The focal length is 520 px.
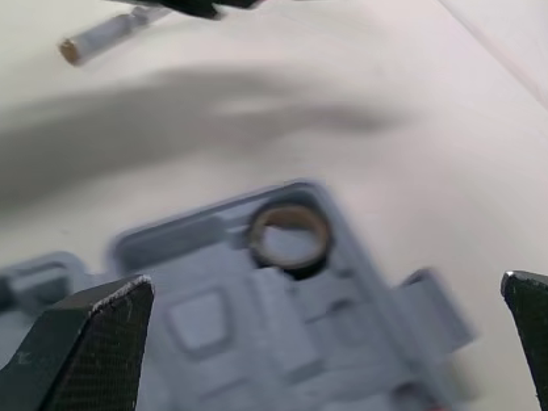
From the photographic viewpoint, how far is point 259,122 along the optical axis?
0.33m

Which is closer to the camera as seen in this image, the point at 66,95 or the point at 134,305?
the point at 134,305

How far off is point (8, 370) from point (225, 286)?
189 millimetres

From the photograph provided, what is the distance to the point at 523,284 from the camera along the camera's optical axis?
0.301ft

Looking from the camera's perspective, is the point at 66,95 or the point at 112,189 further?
the point at 66,95

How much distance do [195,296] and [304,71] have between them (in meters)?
0.18

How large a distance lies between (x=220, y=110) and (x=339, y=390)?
19.0cm

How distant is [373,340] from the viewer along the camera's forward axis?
232 millimetres

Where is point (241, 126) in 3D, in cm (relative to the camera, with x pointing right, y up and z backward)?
(-2.0, 4.8, -32.3)

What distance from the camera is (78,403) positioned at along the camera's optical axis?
0.07 meters

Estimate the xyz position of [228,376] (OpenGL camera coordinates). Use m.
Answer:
(-0.020, -0.076, -0.224)

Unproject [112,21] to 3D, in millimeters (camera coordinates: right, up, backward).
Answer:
(-114, 129, -378)

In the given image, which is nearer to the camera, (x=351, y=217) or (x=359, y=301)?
(x=359, y=301)

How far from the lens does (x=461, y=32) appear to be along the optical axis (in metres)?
0.39

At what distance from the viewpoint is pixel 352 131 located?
1.058 feet

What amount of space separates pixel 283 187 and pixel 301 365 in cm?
9.6

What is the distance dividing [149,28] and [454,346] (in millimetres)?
300

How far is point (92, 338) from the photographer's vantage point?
2.83 inches

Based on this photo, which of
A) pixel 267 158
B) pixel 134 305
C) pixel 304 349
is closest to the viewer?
pixel 134 305

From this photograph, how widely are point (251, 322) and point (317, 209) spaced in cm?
7.3

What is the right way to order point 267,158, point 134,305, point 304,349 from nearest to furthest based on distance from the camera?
1. point 134,305
2. point 304,349
3. point 267,158

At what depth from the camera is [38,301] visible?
9.58 inches

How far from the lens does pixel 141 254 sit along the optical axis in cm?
25.9
